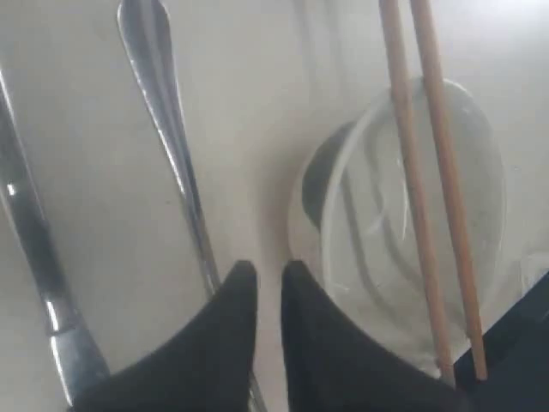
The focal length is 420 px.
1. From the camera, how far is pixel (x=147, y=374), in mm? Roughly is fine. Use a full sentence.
From where the picture was taken, pixel (x=147, y=374) is about 62 mm away.
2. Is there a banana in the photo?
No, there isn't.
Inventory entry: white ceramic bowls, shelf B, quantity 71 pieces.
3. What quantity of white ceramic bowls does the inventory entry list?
The entry lists 71 pieces.
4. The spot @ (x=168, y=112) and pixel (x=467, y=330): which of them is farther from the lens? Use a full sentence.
Between the spot @ (x=168, y=112) and pixel (x=467, y=330), the greater distance from the camera belongs to pixel (x=467, y=330).
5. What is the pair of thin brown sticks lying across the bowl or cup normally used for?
Picking up and eating food
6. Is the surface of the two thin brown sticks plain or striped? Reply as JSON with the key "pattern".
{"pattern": "plain"}
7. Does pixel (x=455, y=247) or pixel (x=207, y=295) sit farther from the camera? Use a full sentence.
As for pixel (x=455, y=247) and pixel (x=207, y=295), the farther away is pixel (x=455, y=247).
